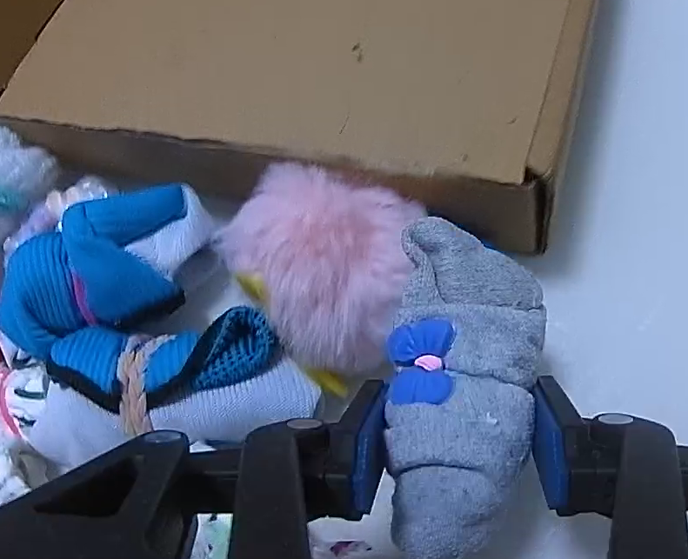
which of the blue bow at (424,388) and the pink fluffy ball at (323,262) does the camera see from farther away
The pink fluffy ball is more distant.

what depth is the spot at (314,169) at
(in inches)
Approximately 7.3 inches.

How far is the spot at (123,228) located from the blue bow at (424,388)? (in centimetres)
The distance is about 12.9 centimetres.

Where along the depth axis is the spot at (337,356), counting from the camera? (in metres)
Somewhere near 0.175 metres.

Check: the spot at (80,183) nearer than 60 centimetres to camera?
yes

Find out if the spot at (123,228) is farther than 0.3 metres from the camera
no

